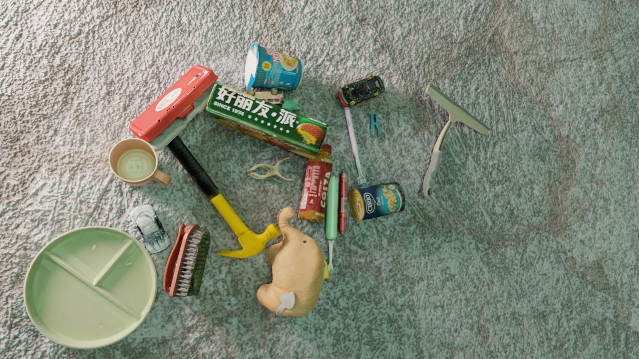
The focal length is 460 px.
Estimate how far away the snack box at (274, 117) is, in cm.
94.5
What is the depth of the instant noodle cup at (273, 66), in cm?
100.2
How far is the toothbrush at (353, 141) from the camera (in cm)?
107.7
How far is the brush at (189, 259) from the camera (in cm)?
91.6
